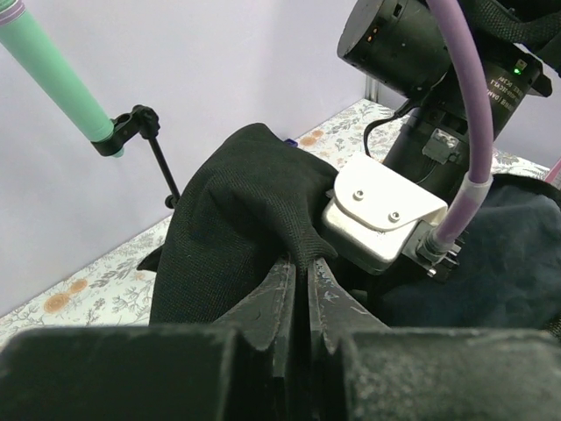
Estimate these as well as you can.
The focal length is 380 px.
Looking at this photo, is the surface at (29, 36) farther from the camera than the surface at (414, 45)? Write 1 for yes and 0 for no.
1
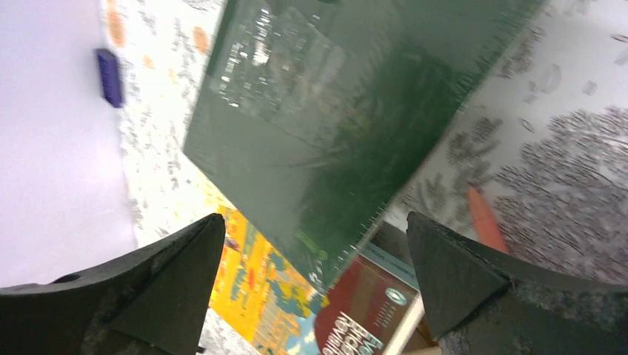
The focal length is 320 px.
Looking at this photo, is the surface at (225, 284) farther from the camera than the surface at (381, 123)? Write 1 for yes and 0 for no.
1
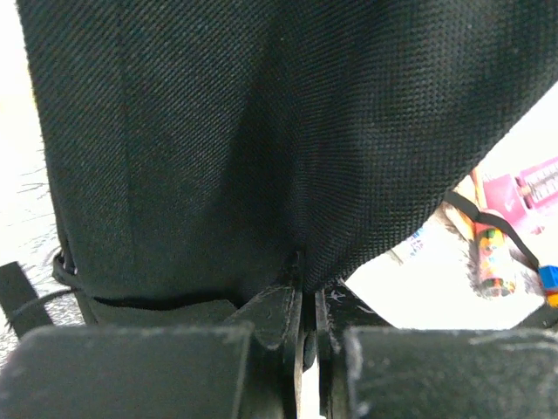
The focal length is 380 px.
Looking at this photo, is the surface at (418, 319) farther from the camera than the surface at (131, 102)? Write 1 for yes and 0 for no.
1
